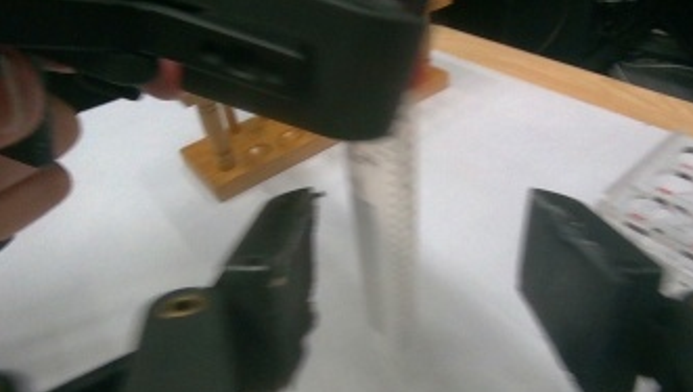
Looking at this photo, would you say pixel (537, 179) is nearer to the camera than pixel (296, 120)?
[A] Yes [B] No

B

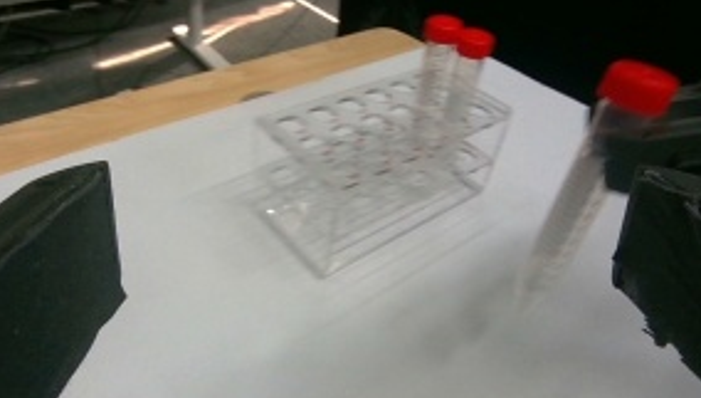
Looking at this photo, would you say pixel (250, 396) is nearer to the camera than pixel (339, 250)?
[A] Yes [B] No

A

